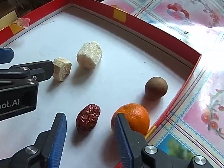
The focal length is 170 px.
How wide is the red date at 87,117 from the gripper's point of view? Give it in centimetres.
The red date at 87,117 is approximately 1.9cm in width.
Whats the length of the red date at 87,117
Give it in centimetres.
In the real world, the longest dimension of the red date at 87,117 is about 3.0cm.
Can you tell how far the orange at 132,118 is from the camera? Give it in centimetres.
In this image, the depth of the orange at 132,118 is roughly 13.1cm.
